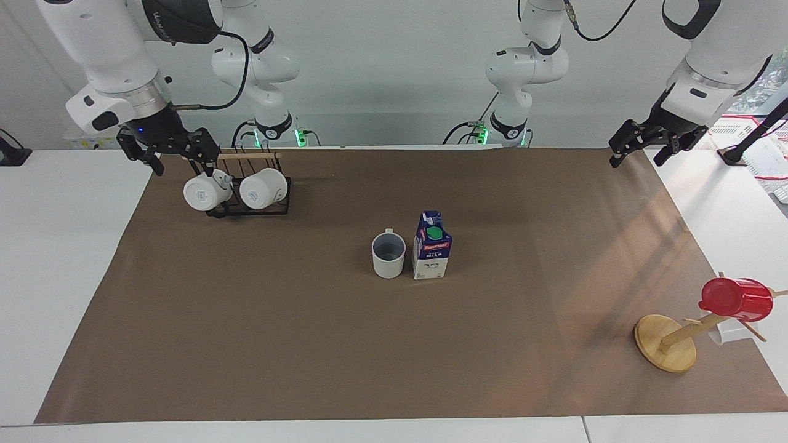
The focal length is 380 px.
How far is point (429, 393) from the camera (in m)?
0.813
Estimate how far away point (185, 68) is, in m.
1.650
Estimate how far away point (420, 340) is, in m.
0.879
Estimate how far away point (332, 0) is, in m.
1.449
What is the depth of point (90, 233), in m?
1.031
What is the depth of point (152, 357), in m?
0.843
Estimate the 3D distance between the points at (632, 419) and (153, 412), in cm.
99.5
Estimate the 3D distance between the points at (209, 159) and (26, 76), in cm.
170.0
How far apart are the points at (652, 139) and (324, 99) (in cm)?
147.1
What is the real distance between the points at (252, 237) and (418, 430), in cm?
64.0
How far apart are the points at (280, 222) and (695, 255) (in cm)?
115.4
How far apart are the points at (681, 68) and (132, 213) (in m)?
1.300
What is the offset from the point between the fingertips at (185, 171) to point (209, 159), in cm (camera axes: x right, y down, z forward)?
6.8, -1.7, -4.6
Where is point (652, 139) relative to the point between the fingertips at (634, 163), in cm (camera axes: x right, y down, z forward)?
-2.0, -3.0, -8.0
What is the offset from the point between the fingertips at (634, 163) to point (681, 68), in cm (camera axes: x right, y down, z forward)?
-3.6, -11.7, -16.9
